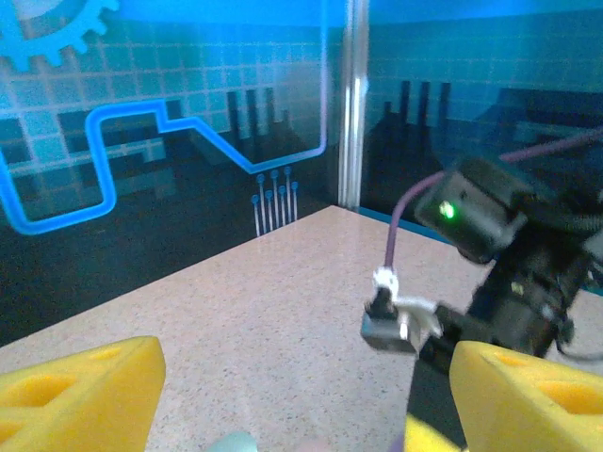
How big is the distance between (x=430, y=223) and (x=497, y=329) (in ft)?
0.28

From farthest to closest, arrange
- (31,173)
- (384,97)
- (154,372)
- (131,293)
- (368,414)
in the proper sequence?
(384,97) → (131,293) → (31,173) → (368,414) → (154,372)

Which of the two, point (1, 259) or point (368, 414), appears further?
point (1, 259)

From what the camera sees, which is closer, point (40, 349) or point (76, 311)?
point (40, 349)

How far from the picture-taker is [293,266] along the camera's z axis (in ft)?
2.20

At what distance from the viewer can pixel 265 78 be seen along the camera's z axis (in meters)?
0.68

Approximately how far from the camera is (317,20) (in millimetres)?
726

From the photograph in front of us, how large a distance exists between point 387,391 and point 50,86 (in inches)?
21.94

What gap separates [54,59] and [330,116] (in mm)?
533

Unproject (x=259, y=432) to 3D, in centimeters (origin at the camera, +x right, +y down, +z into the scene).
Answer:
(-4.3, 21.5, 37.7)

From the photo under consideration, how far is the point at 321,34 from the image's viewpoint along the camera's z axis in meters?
0.74

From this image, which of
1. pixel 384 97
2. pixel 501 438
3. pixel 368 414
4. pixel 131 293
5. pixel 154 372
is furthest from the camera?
pixel 384 97

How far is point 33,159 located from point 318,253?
1.545 ft

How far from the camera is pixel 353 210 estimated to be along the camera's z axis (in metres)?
0.94

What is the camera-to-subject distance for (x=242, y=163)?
0.70m

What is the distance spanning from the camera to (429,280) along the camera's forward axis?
2.038 feet

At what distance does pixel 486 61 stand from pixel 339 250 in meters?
0.42

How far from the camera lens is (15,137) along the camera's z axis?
0.45 m

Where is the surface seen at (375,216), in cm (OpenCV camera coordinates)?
(18.2, -2.3, 90.1)

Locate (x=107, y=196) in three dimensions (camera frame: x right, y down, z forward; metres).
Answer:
(-0.289, -0.043, 0.545)

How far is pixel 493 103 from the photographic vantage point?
64.6 cm

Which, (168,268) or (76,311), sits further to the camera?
(168,268)

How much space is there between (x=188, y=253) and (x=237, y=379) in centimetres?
29.8
